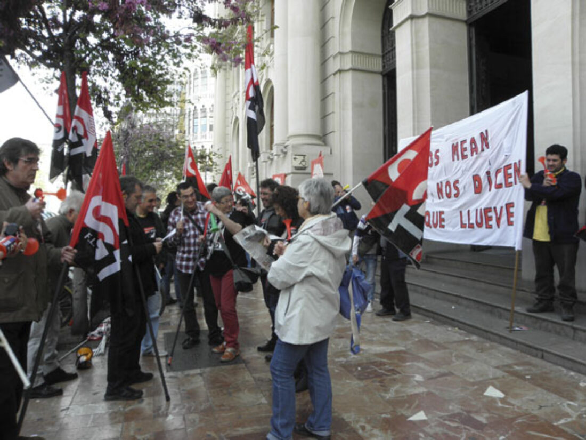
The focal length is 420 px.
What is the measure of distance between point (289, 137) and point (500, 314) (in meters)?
9.30

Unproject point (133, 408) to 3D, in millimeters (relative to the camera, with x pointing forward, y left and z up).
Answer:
(3615, 1374, -1620)

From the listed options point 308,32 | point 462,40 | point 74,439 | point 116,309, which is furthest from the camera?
point 308,32

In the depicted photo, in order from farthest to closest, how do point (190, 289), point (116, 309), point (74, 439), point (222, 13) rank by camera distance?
point (222, 13), point (190, 289), point (116, 309), point (74, 439)

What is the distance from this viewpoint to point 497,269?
24.0 feet

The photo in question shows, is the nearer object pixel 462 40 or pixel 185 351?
pixel 185 351

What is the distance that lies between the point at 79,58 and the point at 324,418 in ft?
26.7

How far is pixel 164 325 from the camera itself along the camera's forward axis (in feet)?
21.4

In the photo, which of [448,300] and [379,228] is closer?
[379,228]

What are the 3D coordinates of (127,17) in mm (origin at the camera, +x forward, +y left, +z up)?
(7344, 2904, 3542)

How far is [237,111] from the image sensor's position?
2858 centimetres

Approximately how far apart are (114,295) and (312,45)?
11394mm

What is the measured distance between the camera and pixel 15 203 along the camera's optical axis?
2.71 metres

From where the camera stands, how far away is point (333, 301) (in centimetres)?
293

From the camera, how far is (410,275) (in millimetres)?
8367

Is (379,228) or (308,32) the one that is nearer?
(379,228)

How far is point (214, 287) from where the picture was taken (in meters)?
5.00

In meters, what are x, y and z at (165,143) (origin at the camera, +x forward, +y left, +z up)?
(23.64, 7.16, 4.32)

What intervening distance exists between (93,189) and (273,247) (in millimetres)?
1503

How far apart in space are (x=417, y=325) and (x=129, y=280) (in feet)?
13.4

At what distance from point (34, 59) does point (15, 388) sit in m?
8.03

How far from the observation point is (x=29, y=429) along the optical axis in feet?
10.8

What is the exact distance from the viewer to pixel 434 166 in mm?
6469
